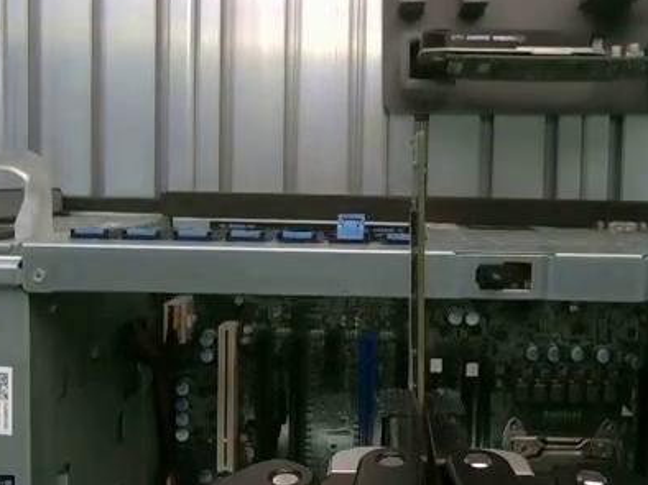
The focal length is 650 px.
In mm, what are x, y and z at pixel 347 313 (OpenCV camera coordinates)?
(15, 41, 384)

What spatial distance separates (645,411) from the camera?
1.222ft

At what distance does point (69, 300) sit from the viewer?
0.919ft

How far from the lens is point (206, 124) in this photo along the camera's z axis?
39.7 centimetres

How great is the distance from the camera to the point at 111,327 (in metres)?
0.322

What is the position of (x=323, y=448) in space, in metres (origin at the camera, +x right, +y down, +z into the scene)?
(0.000, 0.122, 0.394)

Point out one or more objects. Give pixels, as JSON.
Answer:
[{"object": "ram", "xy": [418, 252]}]

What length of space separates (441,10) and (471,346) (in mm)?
197

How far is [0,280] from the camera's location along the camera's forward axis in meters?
0.242

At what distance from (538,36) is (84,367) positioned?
0.849ft

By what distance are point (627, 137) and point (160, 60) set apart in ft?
0.944

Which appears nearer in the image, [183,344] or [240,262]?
[240,262]

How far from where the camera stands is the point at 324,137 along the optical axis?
391 mm

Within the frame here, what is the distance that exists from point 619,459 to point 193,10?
1.211 feet

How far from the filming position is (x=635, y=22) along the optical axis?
0.362 m

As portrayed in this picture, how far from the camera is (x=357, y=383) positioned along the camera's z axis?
1.270ft

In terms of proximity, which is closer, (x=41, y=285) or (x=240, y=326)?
(x=41, y=285)
